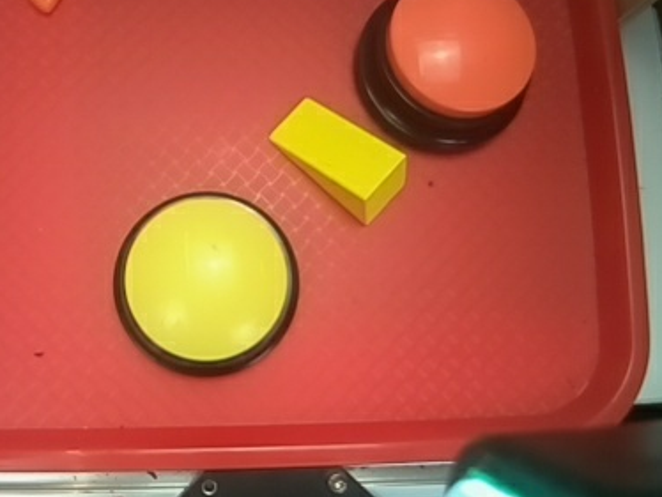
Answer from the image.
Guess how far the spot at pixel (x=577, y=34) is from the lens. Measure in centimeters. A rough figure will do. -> About 36 centimeters.
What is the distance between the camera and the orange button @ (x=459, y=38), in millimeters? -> Around 303 millimeters.
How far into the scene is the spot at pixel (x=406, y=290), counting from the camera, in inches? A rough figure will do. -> Its depth is about 13 inches.
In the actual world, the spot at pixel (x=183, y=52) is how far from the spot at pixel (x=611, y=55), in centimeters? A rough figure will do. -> The distance is about 24 centimeters.
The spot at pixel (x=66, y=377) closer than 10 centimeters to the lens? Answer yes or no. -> No.
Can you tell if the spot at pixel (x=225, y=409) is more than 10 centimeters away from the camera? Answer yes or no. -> Yes.
